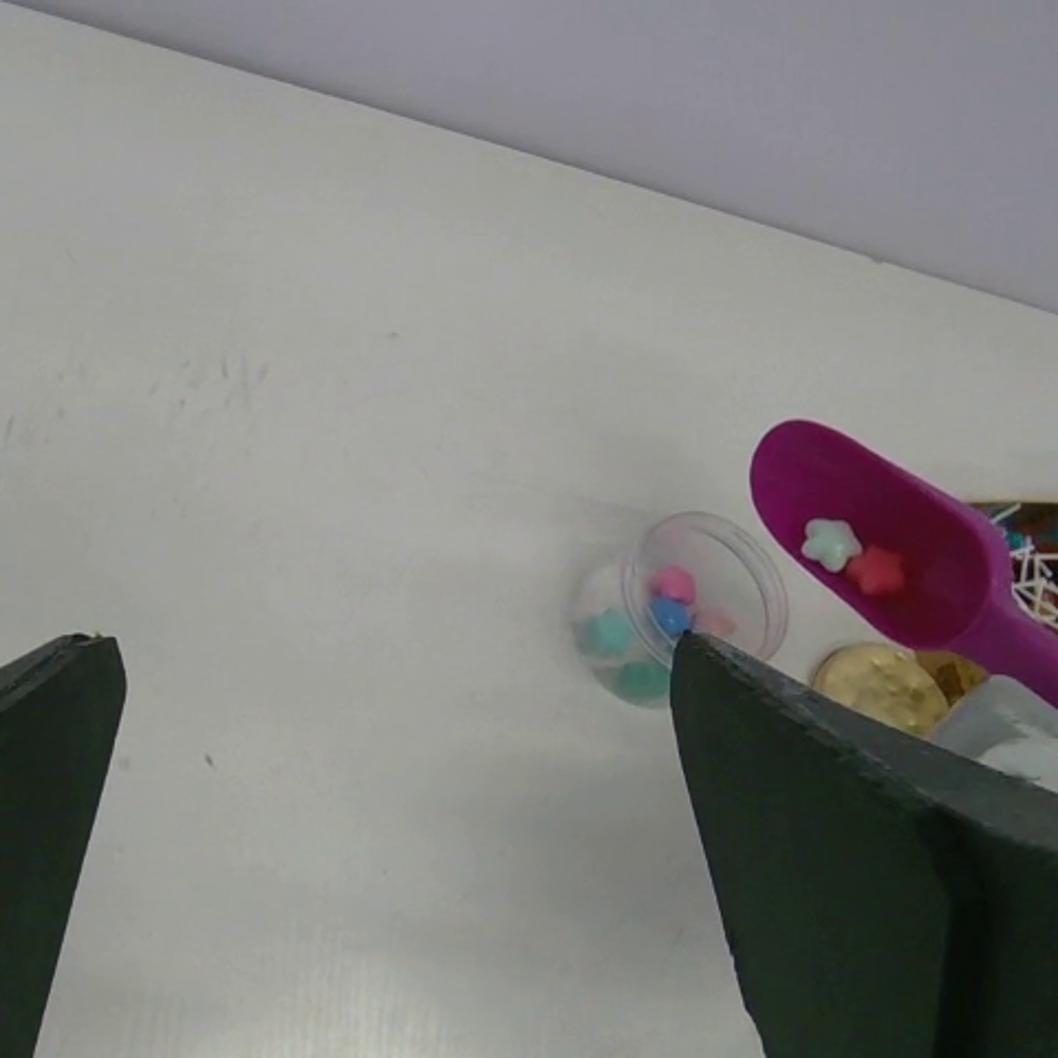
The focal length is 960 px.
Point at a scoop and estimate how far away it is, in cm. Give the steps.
Location: (818, 474)
Edge pixels: (904, 644), (979, 515)
Span in the image = sqrt((979 - 904)^2 + (644 - 515)^2) = 149 px
True span ≈ 5.8 cm
Depth = focal length * true span / span in the image = 960 * 5.8 / 149 = 37.4 cm
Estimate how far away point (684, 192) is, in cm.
65.7
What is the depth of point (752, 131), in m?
0.606
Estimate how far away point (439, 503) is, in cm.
50.3
